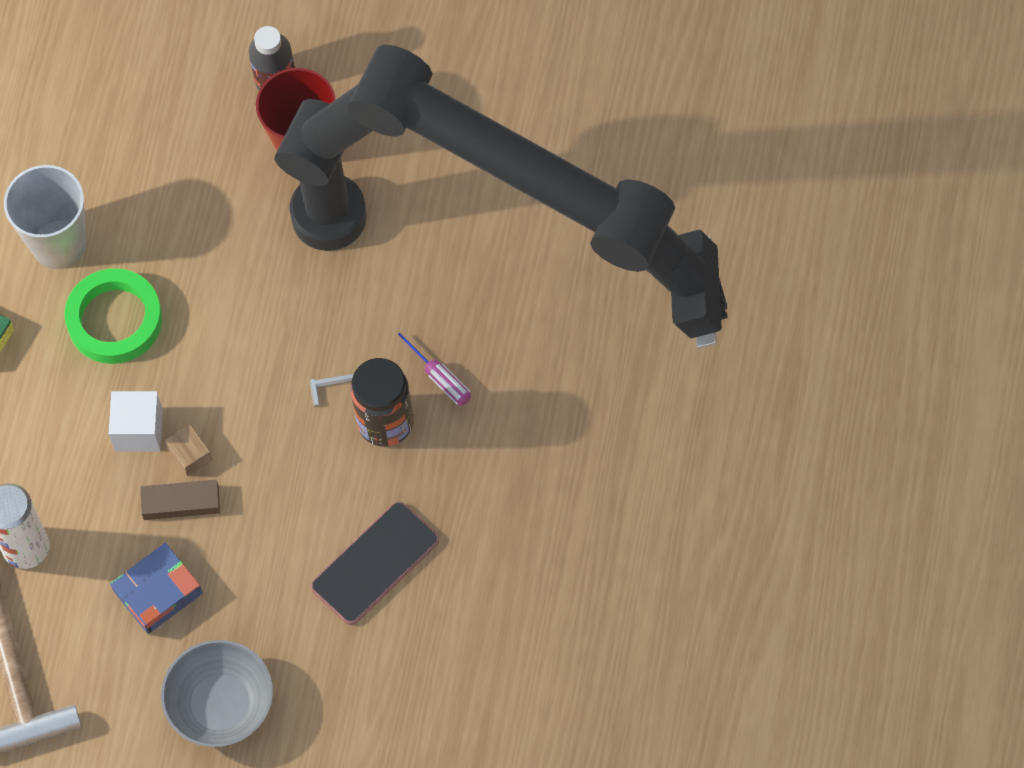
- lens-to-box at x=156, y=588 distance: 4.0 m
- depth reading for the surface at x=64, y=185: 4.1 m
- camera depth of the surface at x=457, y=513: 4.0 m
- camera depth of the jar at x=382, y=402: 4.0 m
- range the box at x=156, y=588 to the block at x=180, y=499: 0.1 m
